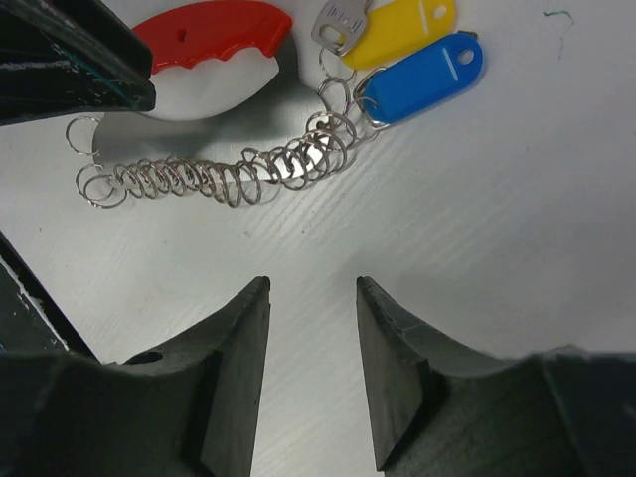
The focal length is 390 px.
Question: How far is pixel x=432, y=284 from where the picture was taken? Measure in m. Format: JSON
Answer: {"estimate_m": 0.169}

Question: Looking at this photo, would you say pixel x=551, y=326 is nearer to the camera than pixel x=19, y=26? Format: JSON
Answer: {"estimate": false}

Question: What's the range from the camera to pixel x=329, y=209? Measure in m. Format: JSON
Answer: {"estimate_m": 0.182}

